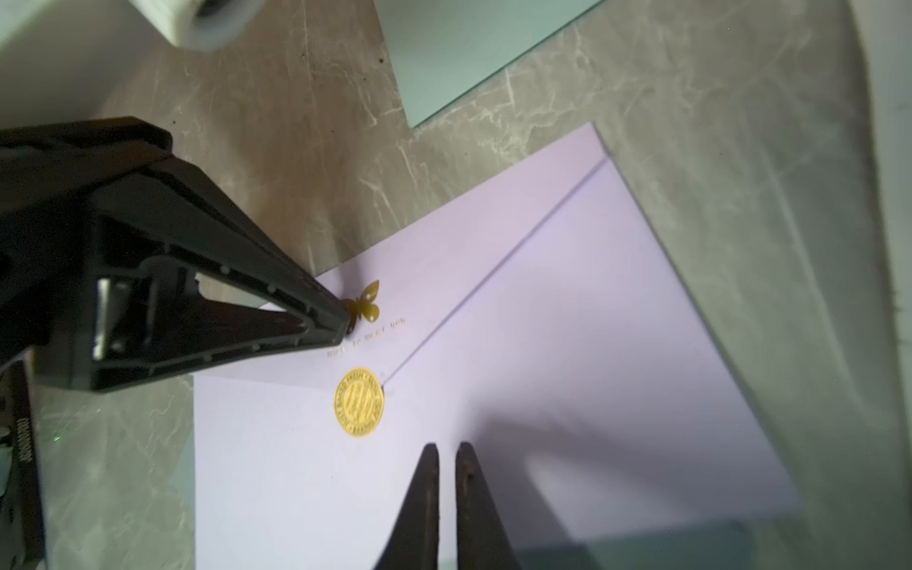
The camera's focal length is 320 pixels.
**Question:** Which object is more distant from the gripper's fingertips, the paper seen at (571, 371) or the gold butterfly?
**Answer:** the gold butterfly

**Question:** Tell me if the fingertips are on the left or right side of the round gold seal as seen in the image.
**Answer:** right

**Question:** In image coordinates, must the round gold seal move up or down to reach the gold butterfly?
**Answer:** up

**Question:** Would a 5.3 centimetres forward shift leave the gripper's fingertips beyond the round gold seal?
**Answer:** yes

